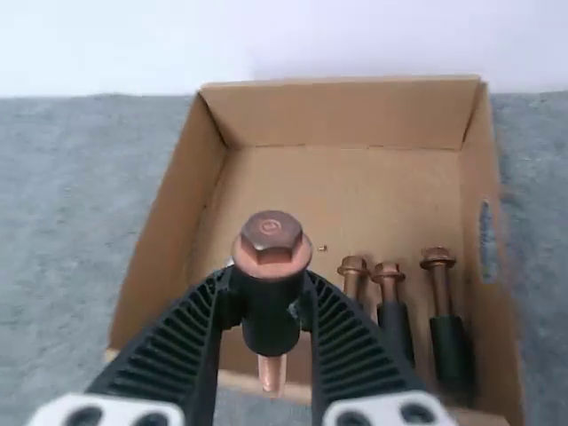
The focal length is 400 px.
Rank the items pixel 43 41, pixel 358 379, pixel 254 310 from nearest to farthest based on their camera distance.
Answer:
pixel 358 379 < pixel 254 310 < pixel 43 41

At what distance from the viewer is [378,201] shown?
294mm

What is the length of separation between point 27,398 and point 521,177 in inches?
14.63

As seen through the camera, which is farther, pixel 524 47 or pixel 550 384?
pixel 524 47

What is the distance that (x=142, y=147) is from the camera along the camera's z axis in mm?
368

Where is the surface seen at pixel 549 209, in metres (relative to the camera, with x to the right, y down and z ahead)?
(0.172, -0.003, 0.268)

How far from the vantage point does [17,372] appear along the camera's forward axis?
0.911 feet

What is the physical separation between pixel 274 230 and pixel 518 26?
0.903 feet

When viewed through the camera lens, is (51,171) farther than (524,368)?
Yes

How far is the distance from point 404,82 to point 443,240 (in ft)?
0.351

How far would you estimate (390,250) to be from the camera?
0.895 feet

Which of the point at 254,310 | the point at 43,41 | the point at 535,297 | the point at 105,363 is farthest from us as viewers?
the point at 43,41

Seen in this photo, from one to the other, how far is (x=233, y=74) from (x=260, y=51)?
37 mm

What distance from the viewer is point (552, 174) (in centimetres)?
28.0

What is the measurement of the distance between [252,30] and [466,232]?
22.0cm

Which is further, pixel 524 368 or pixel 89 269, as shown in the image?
pixel 89 269

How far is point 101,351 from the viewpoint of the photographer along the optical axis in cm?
27.6

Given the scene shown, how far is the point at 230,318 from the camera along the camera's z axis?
11.6 cm

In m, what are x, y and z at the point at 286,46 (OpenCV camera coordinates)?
(-0.005, -0.135, 0.325)

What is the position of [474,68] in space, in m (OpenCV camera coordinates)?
(0.142, -0.113, 0.313)

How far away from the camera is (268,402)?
240 mm

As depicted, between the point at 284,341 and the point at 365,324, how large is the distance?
0.036 m

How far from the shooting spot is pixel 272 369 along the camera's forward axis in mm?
138
